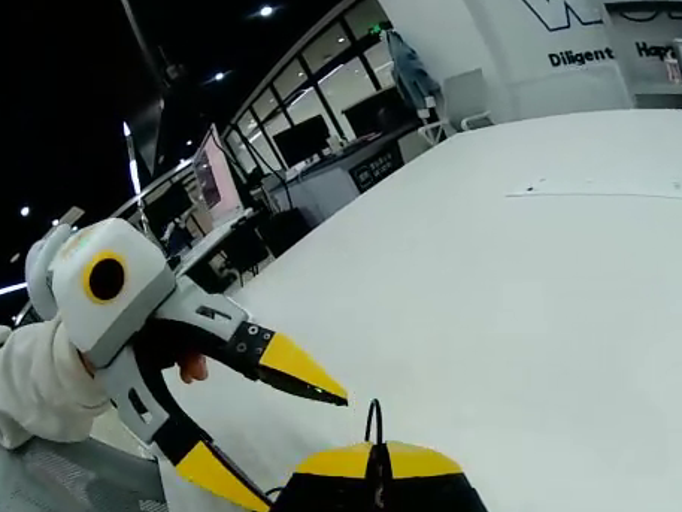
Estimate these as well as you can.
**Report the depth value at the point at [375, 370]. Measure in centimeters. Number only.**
25.1

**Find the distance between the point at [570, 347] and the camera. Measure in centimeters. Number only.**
16.5

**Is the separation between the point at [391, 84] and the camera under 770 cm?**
yes

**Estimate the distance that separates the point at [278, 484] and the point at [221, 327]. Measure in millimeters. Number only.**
132

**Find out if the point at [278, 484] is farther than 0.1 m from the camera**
yes

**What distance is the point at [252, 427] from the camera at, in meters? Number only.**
0.259

